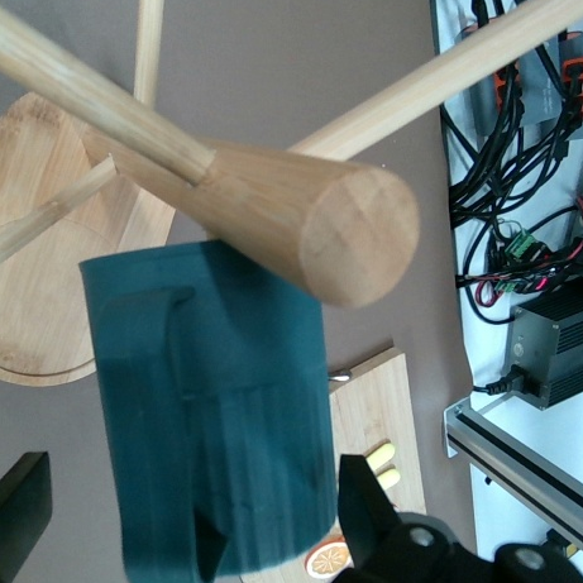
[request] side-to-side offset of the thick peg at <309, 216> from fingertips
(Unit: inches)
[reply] right: 0.9
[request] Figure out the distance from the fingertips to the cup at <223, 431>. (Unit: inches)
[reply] 1.7
